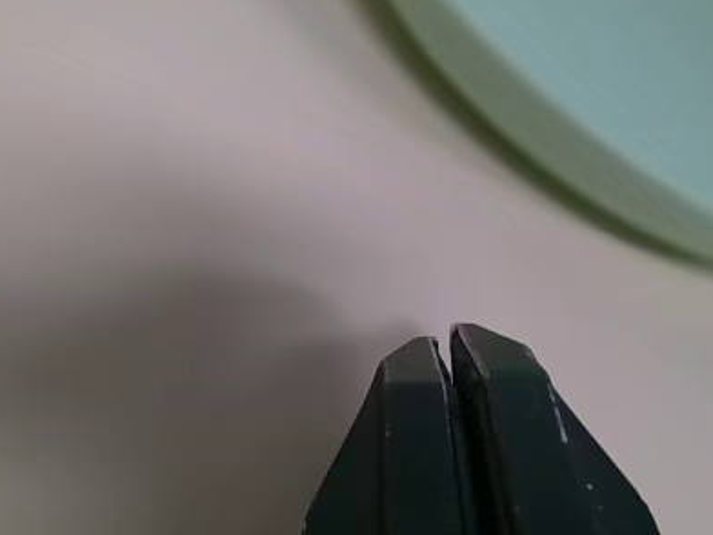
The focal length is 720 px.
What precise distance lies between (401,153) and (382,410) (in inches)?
3.57

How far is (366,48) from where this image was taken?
0.566ft

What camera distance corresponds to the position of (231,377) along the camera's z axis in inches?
4.10

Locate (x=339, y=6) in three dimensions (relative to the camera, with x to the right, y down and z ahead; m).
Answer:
(-0.004, -0.063, 0.177)

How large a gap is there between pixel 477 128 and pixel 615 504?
12.1 centimetres

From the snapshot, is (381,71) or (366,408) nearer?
(366,408)

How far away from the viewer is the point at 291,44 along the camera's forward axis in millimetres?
161

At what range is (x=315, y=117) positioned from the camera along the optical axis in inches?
5.90

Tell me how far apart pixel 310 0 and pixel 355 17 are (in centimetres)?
1.2

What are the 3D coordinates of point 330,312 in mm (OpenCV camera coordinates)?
(-4, 8, 119)

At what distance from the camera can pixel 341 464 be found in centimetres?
6.9

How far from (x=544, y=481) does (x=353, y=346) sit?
2.23 inches

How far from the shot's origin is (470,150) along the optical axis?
165 millimetres

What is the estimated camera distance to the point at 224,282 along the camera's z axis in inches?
4.51

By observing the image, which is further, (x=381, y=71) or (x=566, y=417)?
(x=381, y=71)

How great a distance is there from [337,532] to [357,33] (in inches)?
5.40

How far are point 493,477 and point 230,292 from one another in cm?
6.1

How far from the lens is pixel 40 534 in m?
0.086

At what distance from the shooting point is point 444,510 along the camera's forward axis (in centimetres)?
6.1

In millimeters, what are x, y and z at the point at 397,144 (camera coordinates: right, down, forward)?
(9, -26, 156)
